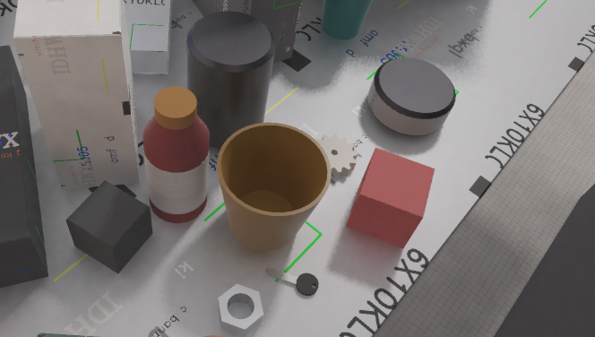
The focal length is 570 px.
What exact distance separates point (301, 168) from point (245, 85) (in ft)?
0.274

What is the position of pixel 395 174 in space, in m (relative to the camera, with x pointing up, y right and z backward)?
(-0.005, 0.083, -0.483)

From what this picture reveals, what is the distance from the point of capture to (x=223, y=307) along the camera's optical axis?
0.430 metres

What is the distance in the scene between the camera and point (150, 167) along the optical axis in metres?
0.431

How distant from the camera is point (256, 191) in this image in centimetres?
51.2

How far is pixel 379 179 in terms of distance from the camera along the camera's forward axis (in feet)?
1.566

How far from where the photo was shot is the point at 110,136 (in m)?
0.443

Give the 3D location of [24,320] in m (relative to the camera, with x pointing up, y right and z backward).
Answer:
(-0.113, -0.203, -0.418)

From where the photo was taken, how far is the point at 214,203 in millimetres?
503

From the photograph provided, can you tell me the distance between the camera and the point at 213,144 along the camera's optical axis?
20.84 inches

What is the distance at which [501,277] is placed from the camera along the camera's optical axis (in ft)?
4.027

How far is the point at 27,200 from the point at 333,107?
310mm

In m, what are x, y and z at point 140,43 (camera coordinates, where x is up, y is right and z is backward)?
(0.124, -0.156, -0.559)

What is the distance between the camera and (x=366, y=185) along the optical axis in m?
0.472

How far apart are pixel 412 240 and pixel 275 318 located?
145 millimetres

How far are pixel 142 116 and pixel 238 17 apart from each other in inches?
5.59
